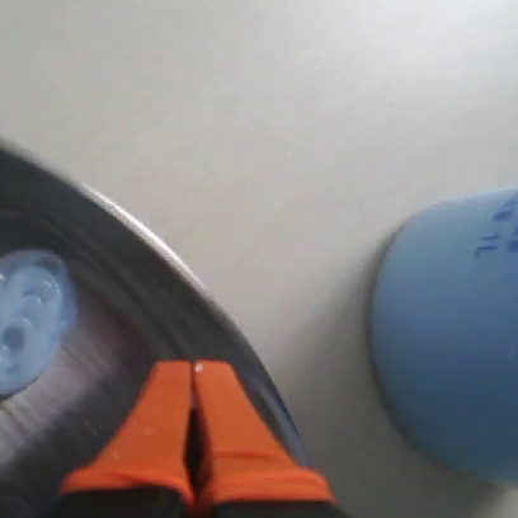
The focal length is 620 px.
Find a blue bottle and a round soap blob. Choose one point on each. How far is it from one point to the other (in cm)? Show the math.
Blue bottle: pixel (485, 316), depth ≈ 14.8 cm
Round soap blob: pixel (10, 329), depth ≈ 14.6 cm
Offset in the image plane ≈ 11.1 cm
Depth offset = 14.8 − 14.6 = 0.2 cm
Straight-line distance = √(offset in the image plane² + depth offset²) = √(11.1² + 0.2²) = 11.1 cm
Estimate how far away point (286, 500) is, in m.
0.074
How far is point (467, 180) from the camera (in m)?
0.211
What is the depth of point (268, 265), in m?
0.177
